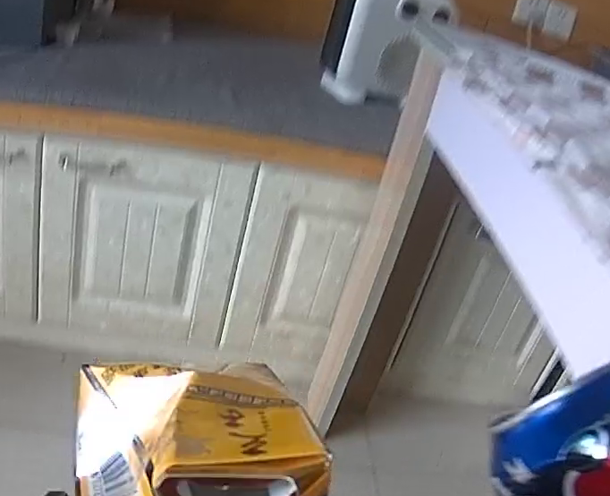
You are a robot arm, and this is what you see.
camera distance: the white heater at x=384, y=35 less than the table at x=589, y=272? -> no
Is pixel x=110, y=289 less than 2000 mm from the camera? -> yes
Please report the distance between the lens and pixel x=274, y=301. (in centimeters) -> Looks like 124.4 cm.
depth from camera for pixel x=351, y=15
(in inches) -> Approximately 45.5 in.
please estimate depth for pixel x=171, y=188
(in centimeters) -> I'd say 109.6 cm.
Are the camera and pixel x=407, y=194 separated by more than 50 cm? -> yes
